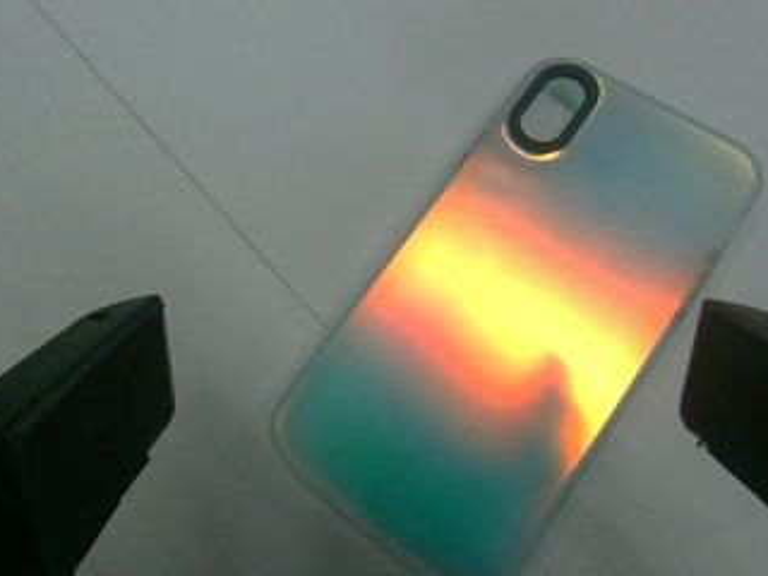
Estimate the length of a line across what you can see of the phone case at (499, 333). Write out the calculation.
True span ≈ 15.7 cm
Edge pixels: (369, 532), (654, 99)
Apparent span = √((654 - 369)² + (532 - 99)²) = 518 px
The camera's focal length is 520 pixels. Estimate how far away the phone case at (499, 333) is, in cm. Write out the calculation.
Distance = focal length × true span / apparent span = 520 × 15.7 / 518 = 15.8 cm
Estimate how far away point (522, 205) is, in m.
0.159
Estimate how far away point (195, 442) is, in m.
0.151
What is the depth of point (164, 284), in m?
0.163
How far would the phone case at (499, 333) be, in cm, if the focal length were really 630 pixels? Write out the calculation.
Distance = focal length × true span / apparent span = 630 × 15.7 / 518 = 19.1 cm
